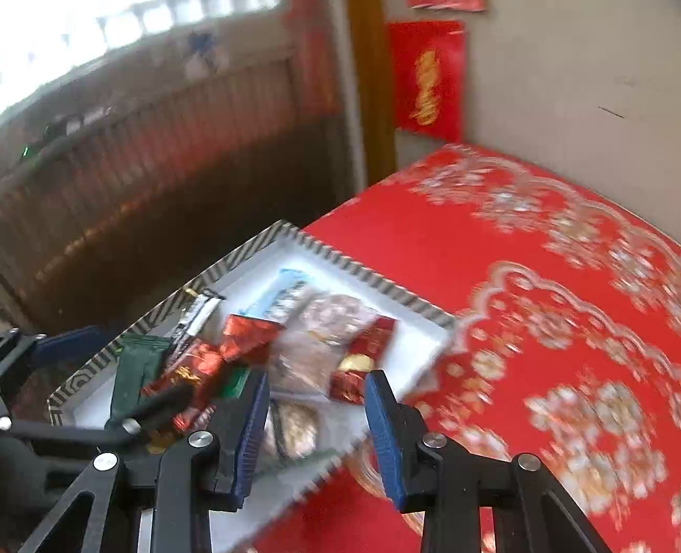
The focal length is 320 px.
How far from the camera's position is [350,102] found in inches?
24.66

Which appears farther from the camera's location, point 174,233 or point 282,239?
point 174,233

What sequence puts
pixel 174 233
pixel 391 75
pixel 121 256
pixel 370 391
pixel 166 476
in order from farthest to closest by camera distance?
pixel 391 75 → pixel 174 233 → pixel 121 256 → pixel 370 391 → pixel 166 476

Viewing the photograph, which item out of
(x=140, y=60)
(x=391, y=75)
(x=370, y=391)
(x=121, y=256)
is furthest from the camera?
(x=391, y=75)

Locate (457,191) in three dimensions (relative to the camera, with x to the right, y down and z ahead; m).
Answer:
(0.172, -0.126, 0.445)

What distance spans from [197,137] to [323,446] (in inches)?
18.75

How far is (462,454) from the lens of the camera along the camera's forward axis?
0.233 ft

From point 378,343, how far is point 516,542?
0.217 m

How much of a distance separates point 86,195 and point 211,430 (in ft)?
1.506

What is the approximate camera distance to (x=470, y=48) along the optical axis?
0.467 metres

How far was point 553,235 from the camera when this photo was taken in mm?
361

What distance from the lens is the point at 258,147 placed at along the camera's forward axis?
547 mm

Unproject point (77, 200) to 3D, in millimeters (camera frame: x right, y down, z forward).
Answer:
(-373, -120, 344)

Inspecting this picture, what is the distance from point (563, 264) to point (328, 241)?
0.953ft

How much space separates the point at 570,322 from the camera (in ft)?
0.871

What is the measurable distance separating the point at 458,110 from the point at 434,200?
0.886 ft

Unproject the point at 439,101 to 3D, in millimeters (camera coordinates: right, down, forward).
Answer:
(205, -357, 572)

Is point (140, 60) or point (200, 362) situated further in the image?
point (140, 60)

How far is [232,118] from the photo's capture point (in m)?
0.480

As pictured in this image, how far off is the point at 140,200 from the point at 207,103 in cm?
18.8

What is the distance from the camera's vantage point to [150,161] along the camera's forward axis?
1.350ft

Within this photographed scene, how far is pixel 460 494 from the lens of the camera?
0.187 feet
